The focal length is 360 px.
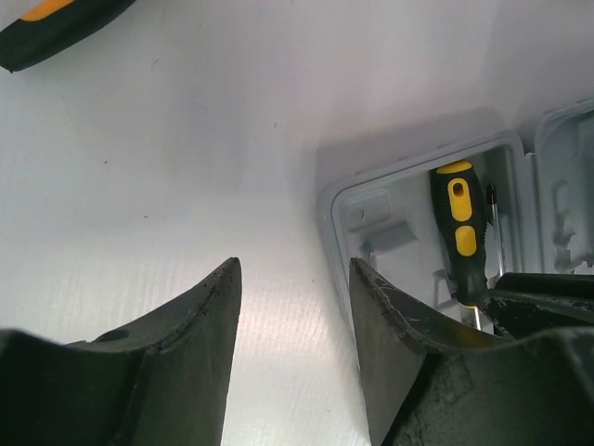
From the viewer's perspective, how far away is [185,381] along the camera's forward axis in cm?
7.7

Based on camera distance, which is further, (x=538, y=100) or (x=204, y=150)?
(x=538, y=100)

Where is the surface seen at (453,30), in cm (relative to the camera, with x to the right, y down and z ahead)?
(8.4, -10.6, 19.6)

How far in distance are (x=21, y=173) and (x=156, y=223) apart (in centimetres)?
5.8

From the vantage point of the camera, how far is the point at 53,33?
0.418ft

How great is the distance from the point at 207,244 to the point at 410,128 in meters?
0.13

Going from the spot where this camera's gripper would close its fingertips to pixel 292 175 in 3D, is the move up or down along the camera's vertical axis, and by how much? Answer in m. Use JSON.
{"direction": "up", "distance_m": 0.043}

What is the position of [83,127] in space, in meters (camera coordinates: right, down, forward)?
(-0.094, -0.041, 0.155)

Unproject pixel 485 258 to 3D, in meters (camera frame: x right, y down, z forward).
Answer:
(0.106, 0.020, 0.204)

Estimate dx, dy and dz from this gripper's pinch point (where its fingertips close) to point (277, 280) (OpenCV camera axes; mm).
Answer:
(-9, 12, 45)

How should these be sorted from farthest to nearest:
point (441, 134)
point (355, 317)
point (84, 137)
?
point (441, 134) > point (84, 137) > point (355, 317)

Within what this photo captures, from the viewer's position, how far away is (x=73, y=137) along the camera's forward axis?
154mm

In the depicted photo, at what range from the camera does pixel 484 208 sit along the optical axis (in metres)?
0.19

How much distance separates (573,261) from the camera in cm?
24.2

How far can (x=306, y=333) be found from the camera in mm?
206

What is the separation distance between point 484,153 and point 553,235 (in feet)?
0.29

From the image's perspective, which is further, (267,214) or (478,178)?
(478,178)

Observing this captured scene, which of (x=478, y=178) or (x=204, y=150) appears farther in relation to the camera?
(x=478, y=178)

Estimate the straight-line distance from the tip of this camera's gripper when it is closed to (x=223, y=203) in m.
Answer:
0.05

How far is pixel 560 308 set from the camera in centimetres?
14.8

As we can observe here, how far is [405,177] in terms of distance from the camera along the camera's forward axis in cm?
19.8

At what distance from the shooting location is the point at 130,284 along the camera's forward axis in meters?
0.17

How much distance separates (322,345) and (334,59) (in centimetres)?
15.6

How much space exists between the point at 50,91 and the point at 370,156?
151 mm

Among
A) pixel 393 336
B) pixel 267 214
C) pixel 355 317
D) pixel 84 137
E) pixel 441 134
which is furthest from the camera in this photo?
pixel 441 134

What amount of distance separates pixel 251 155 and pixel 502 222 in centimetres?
15.1

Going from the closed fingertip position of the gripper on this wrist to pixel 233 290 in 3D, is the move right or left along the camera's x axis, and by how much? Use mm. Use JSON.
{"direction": "left", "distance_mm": 22}
